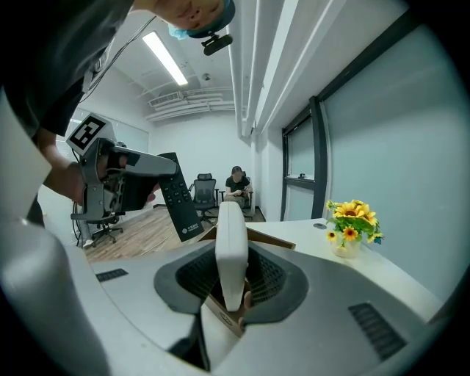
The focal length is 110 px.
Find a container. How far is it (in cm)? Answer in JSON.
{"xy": [268, 239], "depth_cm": 23.2}
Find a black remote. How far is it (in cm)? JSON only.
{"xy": [180, 194], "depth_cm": 17.6}
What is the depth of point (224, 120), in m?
2.805
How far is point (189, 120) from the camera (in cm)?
286.4
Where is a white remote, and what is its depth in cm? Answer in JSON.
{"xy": [229, 250], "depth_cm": 7.1}
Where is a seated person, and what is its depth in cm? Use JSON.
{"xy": [236, 184], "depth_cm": 196.9}
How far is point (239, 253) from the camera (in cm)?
7.0
